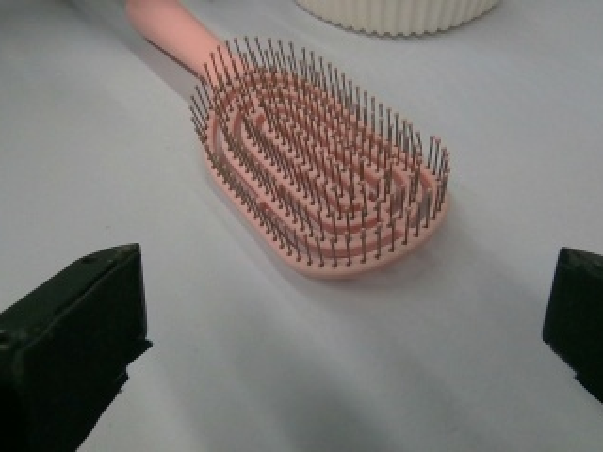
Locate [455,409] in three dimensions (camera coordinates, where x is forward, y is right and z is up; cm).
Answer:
(12.2, 4.6, -5.5)

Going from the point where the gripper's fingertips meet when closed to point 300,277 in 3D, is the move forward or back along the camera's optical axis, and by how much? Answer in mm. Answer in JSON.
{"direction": "forward", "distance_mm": 41}

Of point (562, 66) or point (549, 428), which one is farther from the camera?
point (562, 66)

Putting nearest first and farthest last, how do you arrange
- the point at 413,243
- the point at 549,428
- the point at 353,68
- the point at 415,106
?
the point at 549,428
the point at 413,243
the point at 415,106
the point at 353,68

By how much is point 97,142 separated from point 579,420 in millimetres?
230

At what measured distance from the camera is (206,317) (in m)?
0.15

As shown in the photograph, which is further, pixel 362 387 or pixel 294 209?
pixel 294 209

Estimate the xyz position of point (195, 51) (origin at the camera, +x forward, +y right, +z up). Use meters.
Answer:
(0.203, -0.053, 0.087)

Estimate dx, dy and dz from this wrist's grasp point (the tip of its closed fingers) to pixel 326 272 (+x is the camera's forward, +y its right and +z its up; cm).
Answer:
(3.7, 0.0, -1.0)

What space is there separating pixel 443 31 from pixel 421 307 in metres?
0.17

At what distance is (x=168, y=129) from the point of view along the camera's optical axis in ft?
0.69

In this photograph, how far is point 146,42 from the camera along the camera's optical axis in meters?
0.26

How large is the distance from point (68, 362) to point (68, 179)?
0.17m

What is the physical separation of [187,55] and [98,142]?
0.208 feet

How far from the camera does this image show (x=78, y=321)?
0.06 meters

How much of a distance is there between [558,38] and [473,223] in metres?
0.13

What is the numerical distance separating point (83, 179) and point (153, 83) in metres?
0.07

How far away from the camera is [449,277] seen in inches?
5.74

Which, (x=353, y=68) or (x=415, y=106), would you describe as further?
(x=353, y=68)

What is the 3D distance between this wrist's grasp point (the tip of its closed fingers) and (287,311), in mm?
44

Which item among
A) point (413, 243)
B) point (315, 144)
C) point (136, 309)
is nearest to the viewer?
point (136, 309)

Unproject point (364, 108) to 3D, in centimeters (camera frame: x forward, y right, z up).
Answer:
(19.9, 3.1, 5.7)

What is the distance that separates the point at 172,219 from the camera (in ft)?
0.58

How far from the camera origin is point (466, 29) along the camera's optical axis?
22.7cm

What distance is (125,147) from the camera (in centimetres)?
20.5

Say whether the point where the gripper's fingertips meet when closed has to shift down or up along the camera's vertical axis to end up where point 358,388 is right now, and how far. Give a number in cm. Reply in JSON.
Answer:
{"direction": "down", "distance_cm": 4.5}

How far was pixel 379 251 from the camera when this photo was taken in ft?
0.49
